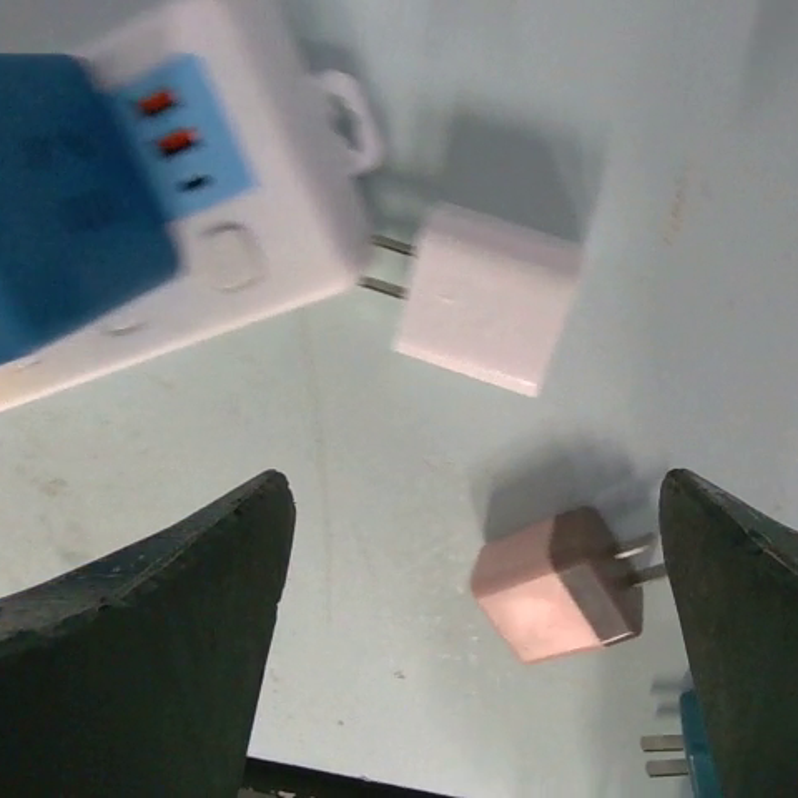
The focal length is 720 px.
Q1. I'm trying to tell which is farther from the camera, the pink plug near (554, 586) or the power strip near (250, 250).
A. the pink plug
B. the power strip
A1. A

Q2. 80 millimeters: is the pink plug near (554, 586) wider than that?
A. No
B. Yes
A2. A

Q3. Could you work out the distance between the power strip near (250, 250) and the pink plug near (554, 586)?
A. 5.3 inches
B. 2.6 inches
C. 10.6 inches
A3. A

